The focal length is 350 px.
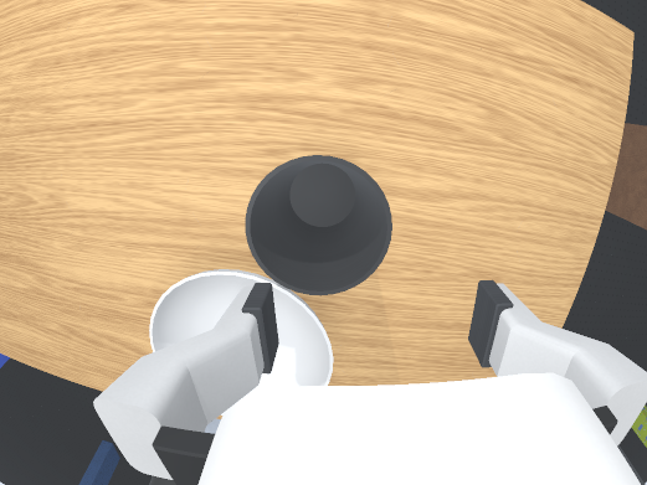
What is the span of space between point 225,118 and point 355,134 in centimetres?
11.0

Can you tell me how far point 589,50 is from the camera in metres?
0.230

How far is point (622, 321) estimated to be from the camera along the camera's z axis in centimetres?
130.8

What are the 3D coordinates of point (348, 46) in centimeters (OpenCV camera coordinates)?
(1.8, -15.9, 24.8)

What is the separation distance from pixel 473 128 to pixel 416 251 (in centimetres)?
12.2

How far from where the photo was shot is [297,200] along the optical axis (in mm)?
290

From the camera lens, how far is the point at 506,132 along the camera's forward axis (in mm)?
266

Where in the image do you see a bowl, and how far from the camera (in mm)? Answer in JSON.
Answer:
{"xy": [210, 302], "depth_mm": 325}

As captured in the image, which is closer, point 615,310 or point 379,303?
point 379,303

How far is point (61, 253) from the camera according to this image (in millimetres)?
318

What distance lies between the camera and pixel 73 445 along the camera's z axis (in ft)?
5.852

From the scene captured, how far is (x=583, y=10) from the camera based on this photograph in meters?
0.215

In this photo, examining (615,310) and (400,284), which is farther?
(615,310)

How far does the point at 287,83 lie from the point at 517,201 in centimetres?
23.1

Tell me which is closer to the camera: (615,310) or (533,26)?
(533,26)

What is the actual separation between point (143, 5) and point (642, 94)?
171.2 centimetres

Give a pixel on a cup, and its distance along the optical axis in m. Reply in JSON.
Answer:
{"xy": [318, 225], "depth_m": 0.297}

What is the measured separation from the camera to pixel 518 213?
292 mm

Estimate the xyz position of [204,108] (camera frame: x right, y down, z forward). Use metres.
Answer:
(-0.102, -0.114, 0.268)
